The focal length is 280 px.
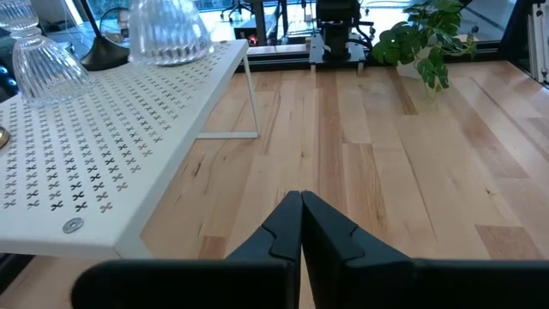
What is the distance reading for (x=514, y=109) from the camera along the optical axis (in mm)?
466

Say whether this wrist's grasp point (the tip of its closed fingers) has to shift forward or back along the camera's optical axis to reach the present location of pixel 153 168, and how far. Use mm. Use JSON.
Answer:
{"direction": "forward", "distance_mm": 71}

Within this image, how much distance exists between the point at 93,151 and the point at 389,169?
0.345m

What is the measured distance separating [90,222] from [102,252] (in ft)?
0.066

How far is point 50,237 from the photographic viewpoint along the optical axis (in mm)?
143

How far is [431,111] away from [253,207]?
1.186ft

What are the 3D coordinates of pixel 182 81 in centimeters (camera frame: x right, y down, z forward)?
(-9.9, -8.0, 29.1)

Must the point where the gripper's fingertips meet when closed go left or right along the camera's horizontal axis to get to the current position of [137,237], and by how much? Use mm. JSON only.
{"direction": "left", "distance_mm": 86}

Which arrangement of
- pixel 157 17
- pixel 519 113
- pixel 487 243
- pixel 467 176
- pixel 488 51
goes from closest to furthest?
pixel 487 243
pixel 157 17
pixel 467 176
pixel 519 113
pixel 488 51

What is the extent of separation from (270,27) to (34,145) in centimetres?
243.0

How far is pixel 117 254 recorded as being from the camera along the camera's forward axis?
0.454 feet

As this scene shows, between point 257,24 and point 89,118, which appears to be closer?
point 89,118

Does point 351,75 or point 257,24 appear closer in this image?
point 351,75

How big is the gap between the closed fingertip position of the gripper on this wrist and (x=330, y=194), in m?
0.261

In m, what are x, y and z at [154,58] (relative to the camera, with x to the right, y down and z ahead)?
(-0.147, -0.119, 0.333)

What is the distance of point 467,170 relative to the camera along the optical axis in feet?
1.209

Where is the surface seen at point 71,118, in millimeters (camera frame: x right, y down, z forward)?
(-186, -35, 250)

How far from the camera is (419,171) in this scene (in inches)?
14.84

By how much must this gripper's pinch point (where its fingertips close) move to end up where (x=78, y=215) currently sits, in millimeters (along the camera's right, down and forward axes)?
(-121, 13, 44)

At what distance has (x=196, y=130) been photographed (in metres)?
0.228

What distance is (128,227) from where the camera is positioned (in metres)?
0.146

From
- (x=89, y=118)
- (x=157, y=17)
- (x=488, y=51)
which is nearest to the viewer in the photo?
(x=89, y=118)

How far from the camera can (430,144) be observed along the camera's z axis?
0.418 meters

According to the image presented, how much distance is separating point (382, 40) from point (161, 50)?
1.364 feet

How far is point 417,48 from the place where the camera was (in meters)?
0.522

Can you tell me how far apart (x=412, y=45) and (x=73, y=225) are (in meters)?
0.581

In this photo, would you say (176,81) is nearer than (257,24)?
Yes
